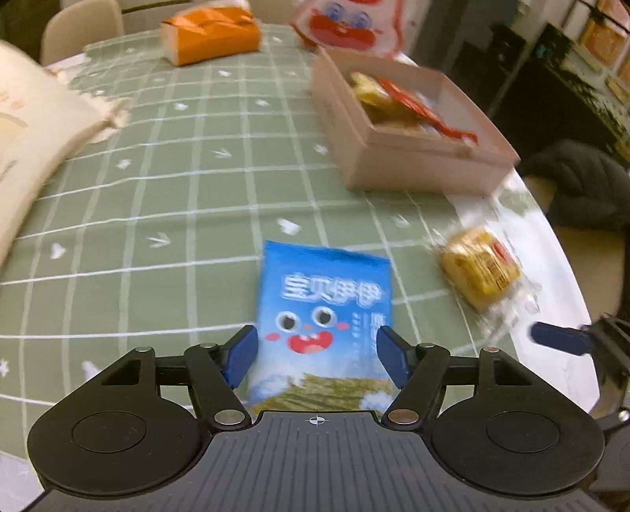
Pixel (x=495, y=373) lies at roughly 7.5 centimetres from the camera.
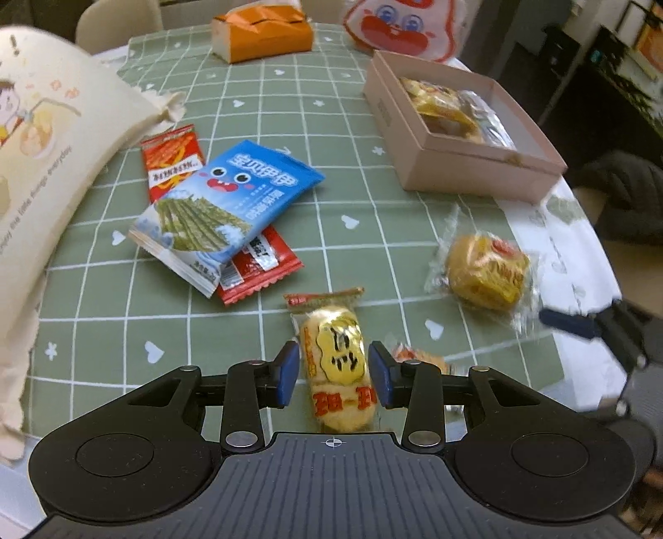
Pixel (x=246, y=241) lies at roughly 20.7 centimetres from the camera.
